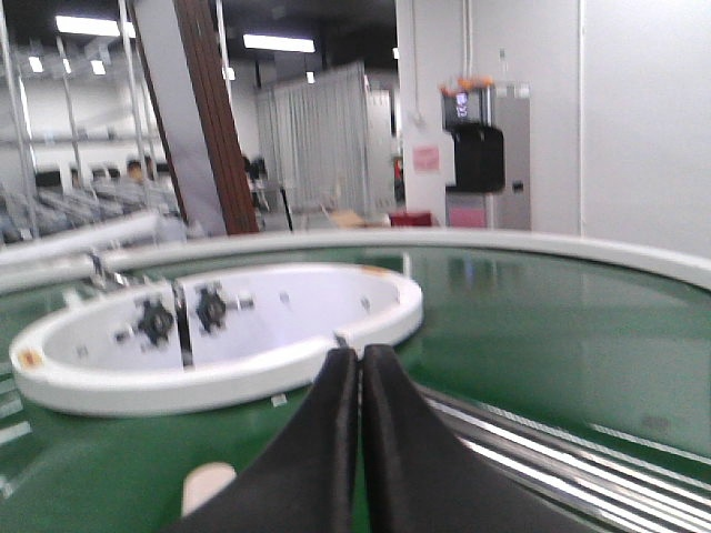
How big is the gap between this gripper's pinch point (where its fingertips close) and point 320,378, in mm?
24

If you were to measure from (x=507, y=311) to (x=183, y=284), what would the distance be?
63.5cm

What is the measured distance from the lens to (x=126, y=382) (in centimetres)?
62.8

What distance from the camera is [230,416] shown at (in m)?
0.606

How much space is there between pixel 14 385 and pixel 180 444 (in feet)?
1.103

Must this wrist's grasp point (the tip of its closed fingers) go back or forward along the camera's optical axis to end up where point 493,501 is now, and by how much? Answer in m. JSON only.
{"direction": "back", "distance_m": 0.055}

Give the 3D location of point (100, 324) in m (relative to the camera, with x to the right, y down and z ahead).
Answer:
(-0.447, 0.135, 0.967)

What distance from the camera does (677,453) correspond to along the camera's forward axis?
48.1 centimetres

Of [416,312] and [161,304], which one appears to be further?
[161,304]

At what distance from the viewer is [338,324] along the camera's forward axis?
1.135 metres

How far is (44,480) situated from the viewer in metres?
0.505

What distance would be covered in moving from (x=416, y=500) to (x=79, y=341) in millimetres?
959

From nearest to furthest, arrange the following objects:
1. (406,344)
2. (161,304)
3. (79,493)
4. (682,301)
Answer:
(79,493)
(406,344)
(682,301)
(161,304)

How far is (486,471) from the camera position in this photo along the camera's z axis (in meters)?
0.076

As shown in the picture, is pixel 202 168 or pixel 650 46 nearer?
pixel 202 168

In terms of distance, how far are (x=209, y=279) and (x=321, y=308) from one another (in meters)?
0.242

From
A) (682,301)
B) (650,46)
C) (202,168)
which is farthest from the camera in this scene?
(650,46)

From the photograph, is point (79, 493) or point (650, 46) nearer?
point (79, 493)

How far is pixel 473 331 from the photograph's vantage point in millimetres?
831

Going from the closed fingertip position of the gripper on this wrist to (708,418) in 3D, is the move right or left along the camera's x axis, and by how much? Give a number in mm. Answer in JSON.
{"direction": "right", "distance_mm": 340}

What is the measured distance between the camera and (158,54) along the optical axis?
7.090ft

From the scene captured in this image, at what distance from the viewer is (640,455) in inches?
19.05

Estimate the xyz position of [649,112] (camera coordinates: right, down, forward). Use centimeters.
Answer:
(167.9, -77.4, 315.5)

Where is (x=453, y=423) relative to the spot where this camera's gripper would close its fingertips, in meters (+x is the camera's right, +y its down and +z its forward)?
(0.101, 0.151, 0.445)

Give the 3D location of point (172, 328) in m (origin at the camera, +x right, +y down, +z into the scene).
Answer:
(-0.356, 0.157, 1.070)

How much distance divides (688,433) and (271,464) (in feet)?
1.820

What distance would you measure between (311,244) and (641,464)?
1318mm
